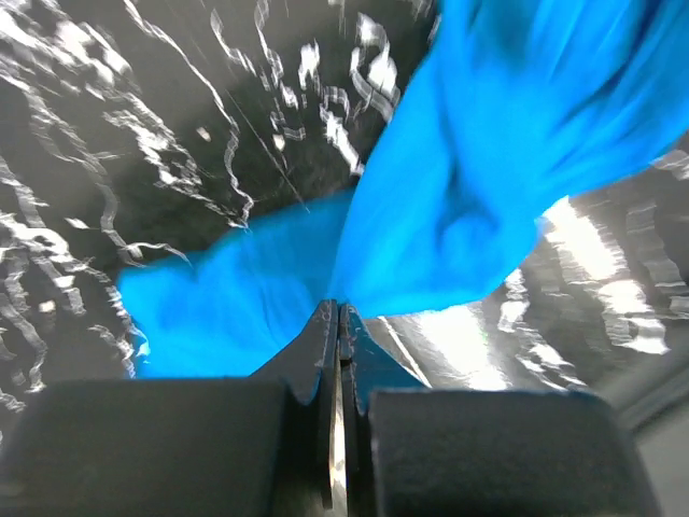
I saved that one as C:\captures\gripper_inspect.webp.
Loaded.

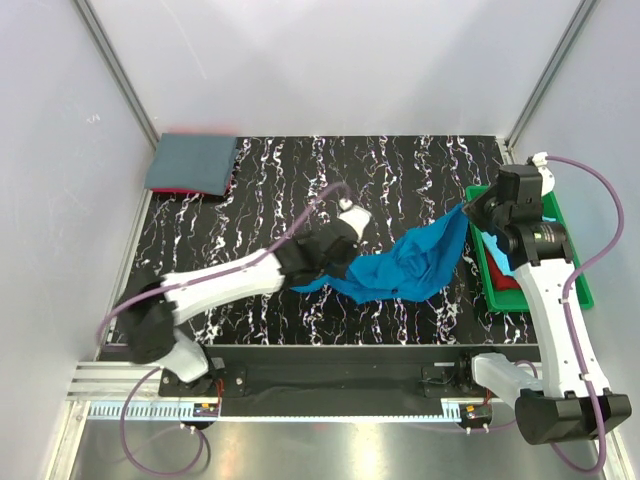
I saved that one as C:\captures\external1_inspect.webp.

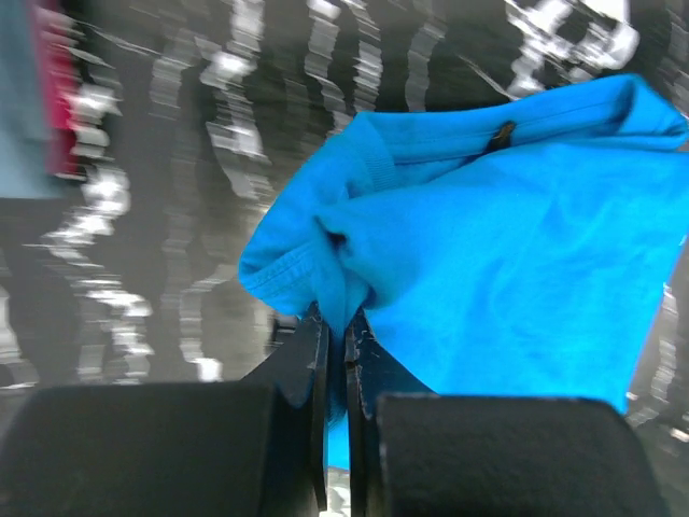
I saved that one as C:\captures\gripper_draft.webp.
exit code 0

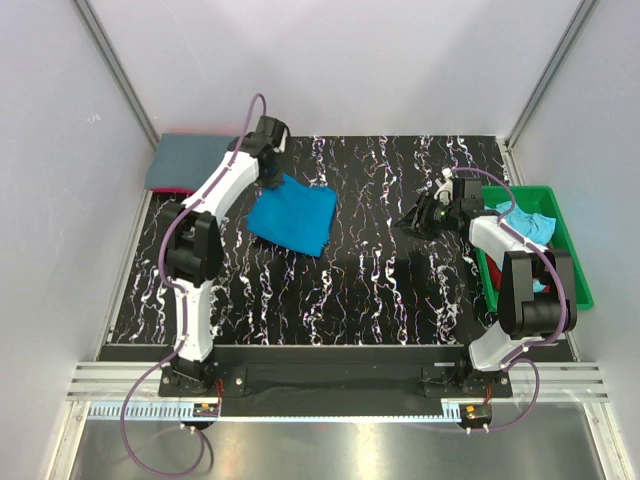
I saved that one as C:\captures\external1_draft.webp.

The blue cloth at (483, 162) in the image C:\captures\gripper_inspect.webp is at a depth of 25.4 cm.
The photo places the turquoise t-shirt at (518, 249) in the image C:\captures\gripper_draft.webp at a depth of 18.0 cm.
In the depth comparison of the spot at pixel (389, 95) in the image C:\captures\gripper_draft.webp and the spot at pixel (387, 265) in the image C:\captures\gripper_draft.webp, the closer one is the spot at pixel (387, 265) in the image C:\captures\gripper_draft.webp.
